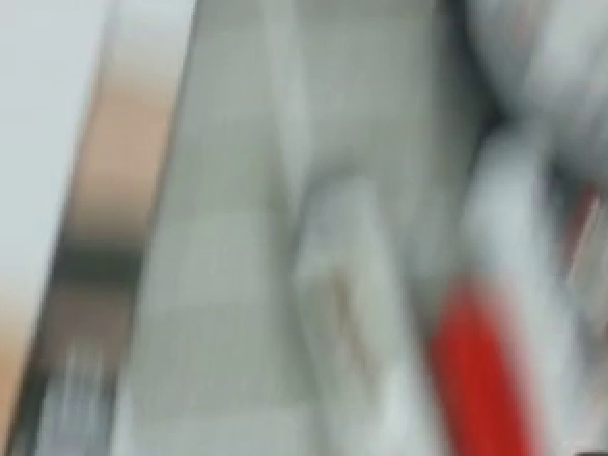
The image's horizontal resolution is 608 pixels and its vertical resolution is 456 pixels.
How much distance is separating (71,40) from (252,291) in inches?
2.93

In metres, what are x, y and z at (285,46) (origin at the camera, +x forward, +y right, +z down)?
(0.309, -0.005, -0.044)

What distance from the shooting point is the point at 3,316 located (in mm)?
272

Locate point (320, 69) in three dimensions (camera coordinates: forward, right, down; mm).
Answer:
(309, 4, -39)

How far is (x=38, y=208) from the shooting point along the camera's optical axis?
0.282 meters

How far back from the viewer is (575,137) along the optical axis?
0.278m

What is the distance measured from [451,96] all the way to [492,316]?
2.32 inches

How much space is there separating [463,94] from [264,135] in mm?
49

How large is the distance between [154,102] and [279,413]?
0.261ft

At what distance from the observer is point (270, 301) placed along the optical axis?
11.23 inches

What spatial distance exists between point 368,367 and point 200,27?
0.095 metres

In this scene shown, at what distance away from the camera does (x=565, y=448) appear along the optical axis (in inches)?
10.78

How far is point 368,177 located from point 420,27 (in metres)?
0.043

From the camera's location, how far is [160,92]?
11.72 inches

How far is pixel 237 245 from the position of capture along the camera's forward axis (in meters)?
0.289

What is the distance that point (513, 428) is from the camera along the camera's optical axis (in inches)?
10.82

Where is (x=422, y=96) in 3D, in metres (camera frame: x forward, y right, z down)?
(0.312, 0.029, -0.032)

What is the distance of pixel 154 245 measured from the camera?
0.285 metres
